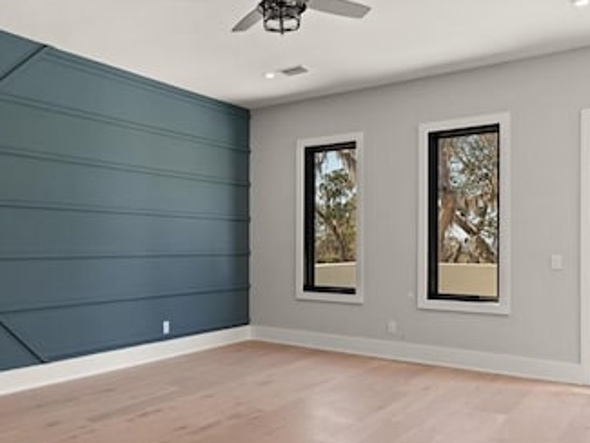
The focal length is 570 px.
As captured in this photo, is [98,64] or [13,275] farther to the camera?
[98,64]

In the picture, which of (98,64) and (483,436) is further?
(98,64)

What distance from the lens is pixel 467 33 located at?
490 centimetres

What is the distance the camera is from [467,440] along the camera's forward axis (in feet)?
11.8

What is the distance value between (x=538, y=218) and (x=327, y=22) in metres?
2.65

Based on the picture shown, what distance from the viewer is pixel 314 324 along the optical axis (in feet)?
22.2

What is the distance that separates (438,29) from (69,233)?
3.60 metres

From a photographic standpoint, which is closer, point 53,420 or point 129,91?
point 53,420

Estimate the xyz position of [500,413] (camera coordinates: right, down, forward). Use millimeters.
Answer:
(1464, 1386, 4201)

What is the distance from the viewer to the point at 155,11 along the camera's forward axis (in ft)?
13.9

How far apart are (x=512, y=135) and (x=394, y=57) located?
1343 millimetres

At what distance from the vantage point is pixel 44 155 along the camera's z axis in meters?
4.86

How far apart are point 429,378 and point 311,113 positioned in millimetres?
3356

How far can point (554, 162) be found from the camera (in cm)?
541

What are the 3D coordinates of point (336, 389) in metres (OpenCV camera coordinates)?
(0.34, 1.41, 4.77)

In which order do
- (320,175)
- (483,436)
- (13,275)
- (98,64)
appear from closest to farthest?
(483,436), (13,275), (98,64), (320,175)

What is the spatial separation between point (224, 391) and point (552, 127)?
3.75 m

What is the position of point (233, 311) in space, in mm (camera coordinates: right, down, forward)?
(-778, 1118, 6994)

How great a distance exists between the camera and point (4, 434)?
3.43 metres

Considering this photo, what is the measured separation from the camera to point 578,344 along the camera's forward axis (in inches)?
205

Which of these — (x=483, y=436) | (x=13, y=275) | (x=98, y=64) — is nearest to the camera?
(x=483, y=436)

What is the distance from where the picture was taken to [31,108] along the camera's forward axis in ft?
15.7

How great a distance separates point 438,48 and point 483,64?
0.75 meters
